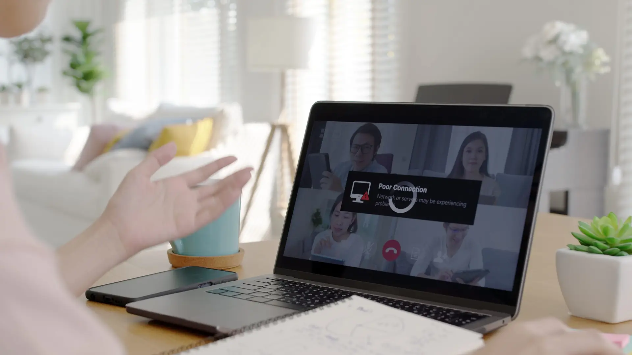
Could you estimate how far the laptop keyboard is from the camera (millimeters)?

800 millimetres

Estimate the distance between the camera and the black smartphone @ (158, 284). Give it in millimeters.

841 millimetres

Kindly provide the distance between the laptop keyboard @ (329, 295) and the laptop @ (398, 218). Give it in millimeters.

84 millimetres

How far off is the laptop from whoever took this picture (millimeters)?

816 millimetres

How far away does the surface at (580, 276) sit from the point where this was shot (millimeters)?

780 millimetres

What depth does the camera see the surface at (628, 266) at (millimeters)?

768 millimetres

